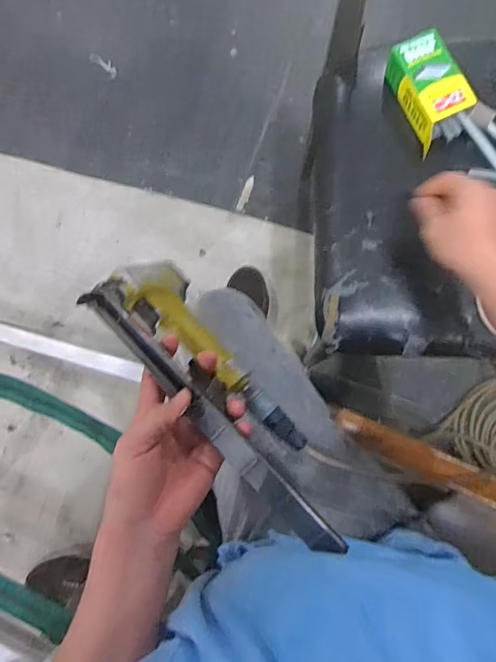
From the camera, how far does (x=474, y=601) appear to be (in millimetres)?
238

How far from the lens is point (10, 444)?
1.109 metres

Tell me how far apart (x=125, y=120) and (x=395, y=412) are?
0.987 metres

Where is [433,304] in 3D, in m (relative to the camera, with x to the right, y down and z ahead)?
(0.251, -0.036, 0.632)

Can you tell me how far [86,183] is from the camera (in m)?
1.180

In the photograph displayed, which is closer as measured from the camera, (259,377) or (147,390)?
(147,390)

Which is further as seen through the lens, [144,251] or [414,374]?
[144,251]

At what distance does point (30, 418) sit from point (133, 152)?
0.703m

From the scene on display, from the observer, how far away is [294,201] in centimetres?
111.7

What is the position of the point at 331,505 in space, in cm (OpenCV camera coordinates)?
(8.6, 17.9, 48.0)

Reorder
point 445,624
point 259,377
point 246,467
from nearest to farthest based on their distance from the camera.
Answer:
point 445,624 → point 246,467 → point 259,377

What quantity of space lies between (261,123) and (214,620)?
43.65 inches

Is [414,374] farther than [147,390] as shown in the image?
Yes

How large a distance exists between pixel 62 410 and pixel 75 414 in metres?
0.022

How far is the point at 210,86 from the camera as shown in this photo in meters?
1.204

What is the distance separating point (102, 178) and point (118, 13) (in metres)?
0.471

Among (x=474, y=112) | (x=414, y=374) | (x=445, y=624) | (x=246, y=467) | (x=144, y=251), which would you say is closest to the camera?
(x=445, y=624)

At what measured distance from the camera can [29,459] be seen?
1101mm

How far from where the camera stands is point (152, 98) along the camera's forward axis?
3.977 ft

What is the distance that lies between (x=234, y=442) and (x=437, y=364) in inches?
29.96

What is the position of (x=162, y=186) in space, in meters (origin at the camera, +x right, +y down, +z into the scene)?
(-0.215, -0.362, 1.174)

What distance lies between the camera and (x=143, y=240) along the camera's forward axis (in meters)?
1.159

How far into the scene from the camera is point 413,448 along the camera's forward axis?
0.554m
